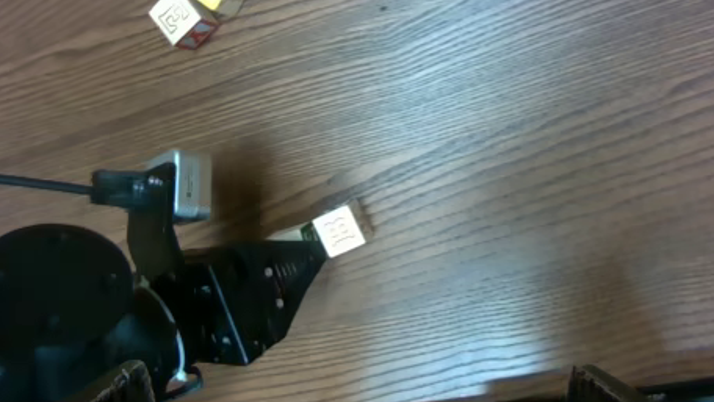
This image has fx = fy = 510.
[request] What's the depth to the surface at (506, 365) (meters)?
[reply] 0.381 meters
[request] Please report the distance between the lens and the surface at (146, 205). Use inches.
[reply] 12.1 inches
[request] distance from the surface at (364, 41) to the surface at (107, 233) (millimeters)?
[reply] 278 millimeters
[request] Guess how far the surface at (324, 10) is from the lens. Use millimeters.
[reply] 363 millimeters
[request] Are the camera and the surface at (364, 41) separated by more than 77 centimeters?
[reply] no
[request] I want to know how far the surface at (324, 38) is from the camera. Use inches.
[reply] 14.4 inches
